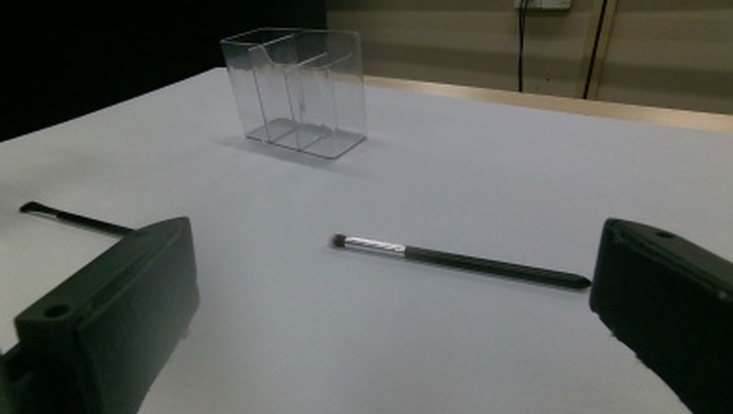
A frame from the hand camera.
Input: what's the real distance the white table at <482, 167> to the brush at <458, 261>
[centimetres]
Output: Estimated: 12.4 cm.
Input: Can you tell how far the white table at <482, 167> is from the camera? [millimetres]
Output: 341 mm or so.
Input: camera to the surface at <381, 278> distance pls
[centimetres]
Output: Looks like 24.3 cm.
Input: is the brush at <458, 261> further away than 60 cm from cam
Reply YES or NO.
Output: NO
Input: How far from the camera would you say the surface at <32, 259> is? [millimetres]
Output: The surface at <32, 259> sits about 286 mm away.
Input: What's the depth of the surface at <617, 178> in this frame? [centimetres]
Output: Somewhere near 30.9 cm.
